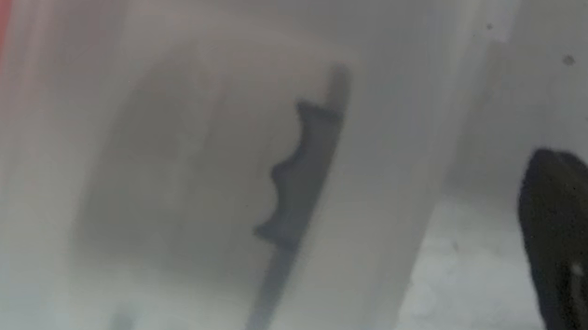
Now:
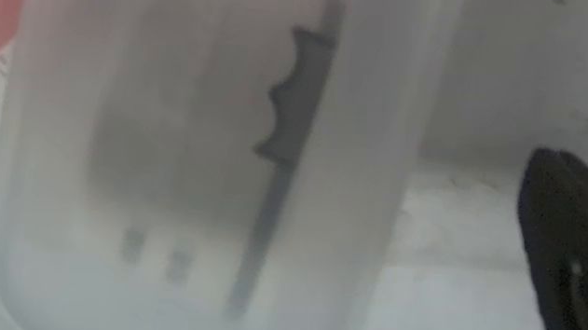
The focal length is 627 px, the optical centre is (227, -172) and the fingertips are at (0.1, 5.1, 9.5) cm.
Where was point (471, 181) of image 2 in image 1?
[473, 246]
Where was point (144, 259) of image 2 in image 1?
out of view
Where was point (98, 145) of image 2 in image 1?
[83, 222]
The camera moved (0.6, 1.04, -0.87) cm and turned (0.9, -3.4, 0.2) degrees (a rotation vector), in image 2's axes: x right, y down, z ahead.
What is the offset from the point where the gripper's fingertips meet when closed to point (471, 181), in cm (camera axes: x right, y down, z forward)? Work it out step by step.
Match in image 1: (473, 246)
Lens distortion: small
With the camera's turn undone = (473, 246) rotated by (-0.9, 3.4, -0.2) degrees = (522, 271)
Parallax in y = 271 - 181 = 90 px
Pixels from centre = 271 - (-172) = 443 px
Depth = (focal length · move down - pixels from centre · move ahead) / parallax = (627 · 1.04 - 443 · (-0.87)) / 90 = (652.08 - (-385.41)) / 90 = 1037.49 / 90 = 11.5 cm
Right of the camera ≈ 4.5 cm
Down from the camera ≈ 6.0 cm
Offset = (right, down, depth) - fingertips = (4.5, 6.0, 11.5) - (0.1, 5.1, 9.5) = (4.4, 0.9, 2.0) cm
Between the fingers? no
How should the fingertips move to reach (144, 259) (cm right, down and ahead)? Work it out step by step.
Match in image 1: out of view, so can't triangulate
Depth ≈ 12.6 cm
Right of the camera ≈ -1.7 cm
Down from the camera ≈ 8.1 cm
Offset = (right, down, depth) - fingertips = (-1.7, 8.1, 12.6) - (0.1, 5.1, 9.5) = (-1.8, 3.0, 3.1) cm
Between the fingers? no
